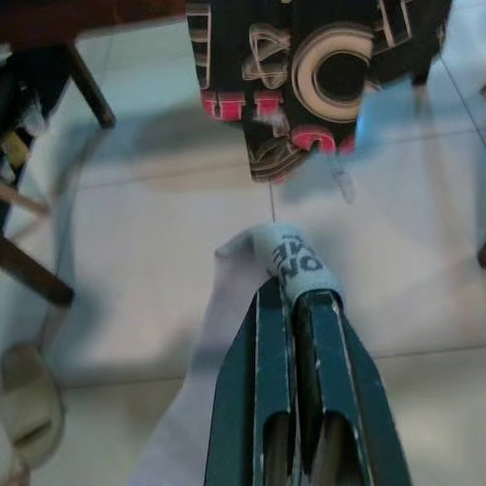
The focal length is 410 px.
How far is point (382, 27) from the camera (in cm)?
41.6
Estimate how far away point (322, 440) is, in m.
0.067
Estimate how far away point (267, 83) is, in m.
0.460
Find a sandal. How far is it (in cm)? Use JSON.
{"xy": [28, 404], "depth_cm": 81.1}
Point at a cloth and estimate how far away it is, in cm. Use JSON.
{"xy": [289, 261], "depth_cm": 9.6}
